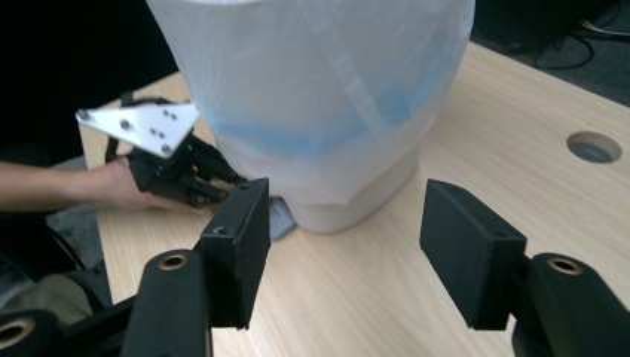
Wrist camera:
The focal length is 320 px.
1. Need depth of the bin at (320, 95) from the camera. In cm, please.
Around 18.3 cm.
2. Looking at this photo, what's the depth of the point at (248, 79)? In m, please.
Around 0.180 m.
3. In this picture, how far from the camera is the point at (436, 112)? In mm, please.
Around 252 mm.
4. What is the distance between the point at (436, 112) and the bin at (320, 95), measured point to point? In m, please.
Around 0.115 m.
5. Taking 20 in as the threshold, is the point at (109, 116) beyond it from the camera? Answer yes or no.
No.
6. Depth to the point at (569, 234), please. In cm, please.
Around 29.7 cm.
